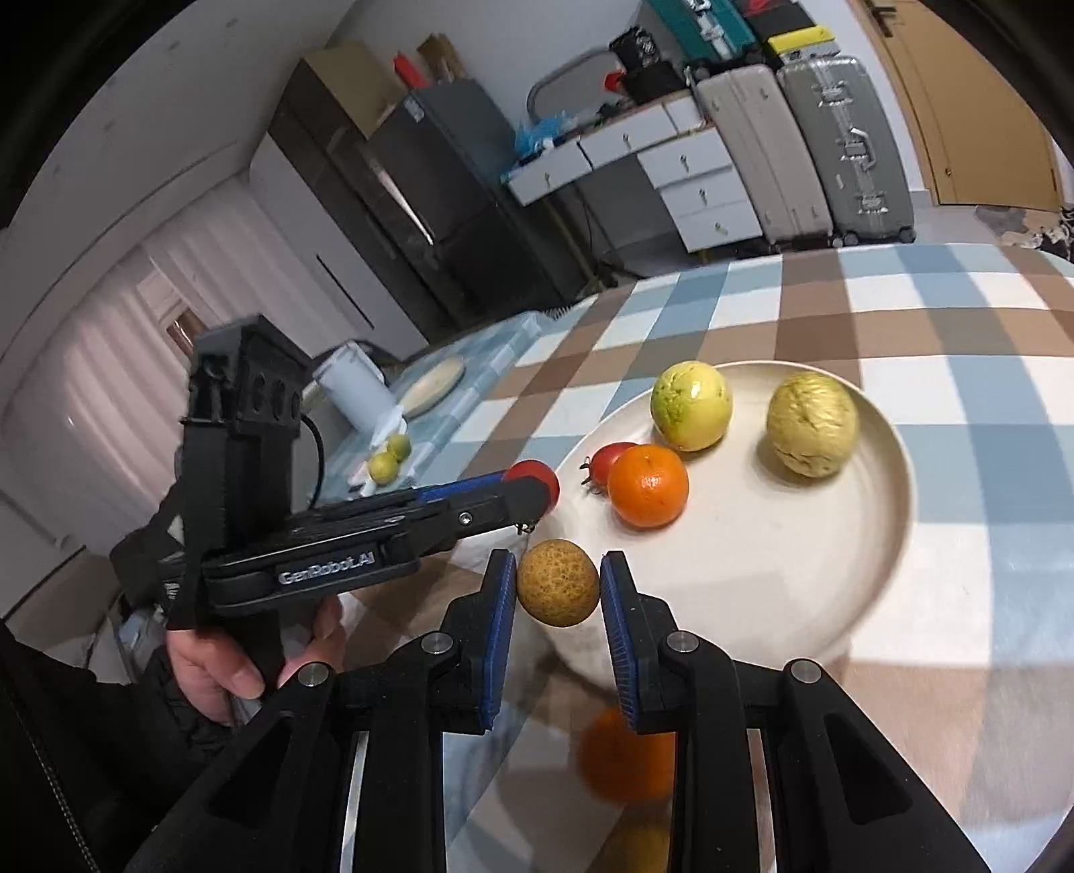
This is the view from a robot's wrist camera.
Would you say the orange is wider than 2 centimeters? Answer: yes
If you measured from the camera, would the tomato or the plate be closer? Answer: plate
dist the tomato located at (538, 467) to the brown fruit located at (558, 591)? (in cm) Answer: 8.4
